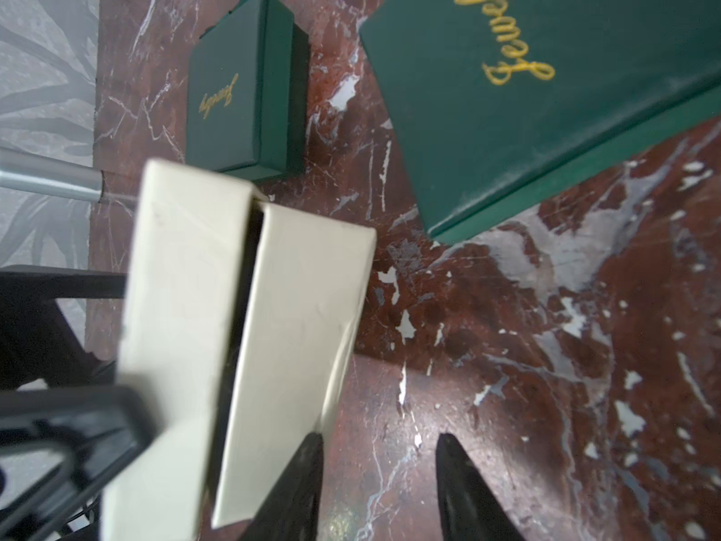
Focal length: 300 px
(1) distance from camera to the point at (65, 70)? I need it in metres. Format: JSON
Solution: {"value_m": 0.551}
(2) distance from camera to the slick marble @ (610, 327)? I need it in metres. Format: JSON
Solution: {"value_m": 0.094}
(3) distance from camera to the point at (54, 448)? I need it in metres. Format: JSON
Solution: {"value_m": 0.066}
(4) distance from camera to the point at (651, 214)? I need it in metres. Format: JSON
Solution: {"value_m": 0.089}
